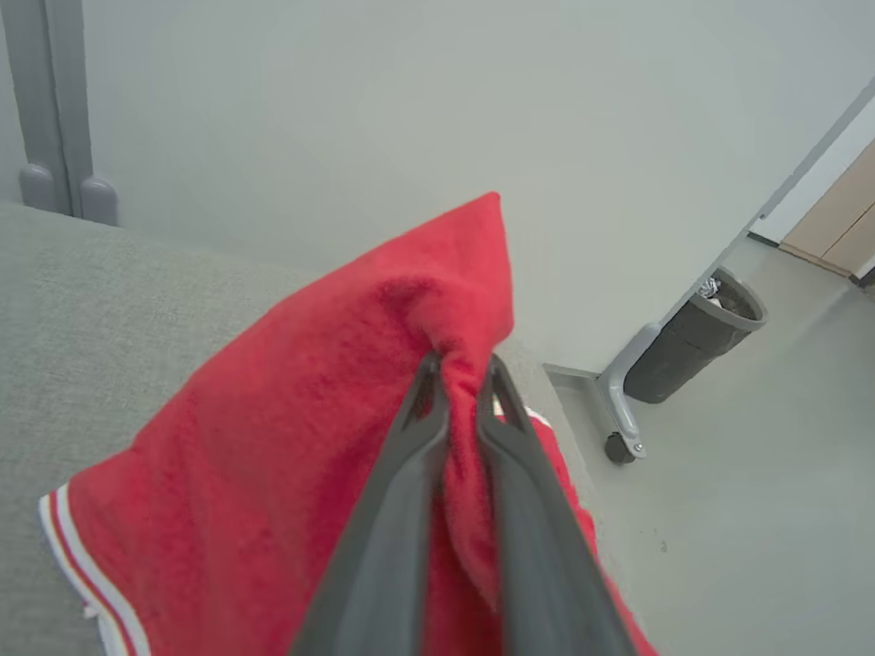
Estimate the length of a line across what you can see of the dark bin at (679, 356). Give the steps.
Real size: about 36.0 cm
Endpoints: (637, 399), (747, 289)
Size in pixels = sqrt((747 - 637)^2 + (399 - 289)^2) = 156 px
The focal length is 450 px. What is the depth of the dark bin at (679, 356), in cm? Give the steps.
Distance from the camera = focal length * real size / size in pixels = 450 * 36.0 / 156 = 103.8 cm
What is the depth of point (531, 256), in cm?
75.3
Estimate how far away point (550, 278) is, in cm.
79.4
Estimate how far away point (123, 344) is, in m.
0.259
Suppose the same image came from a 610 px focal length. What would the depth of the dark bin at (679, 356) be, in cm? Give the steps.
Distance from the camera = focal length * real size / size in pixels = 610 * 36.0 / 156 = 140.8 cm
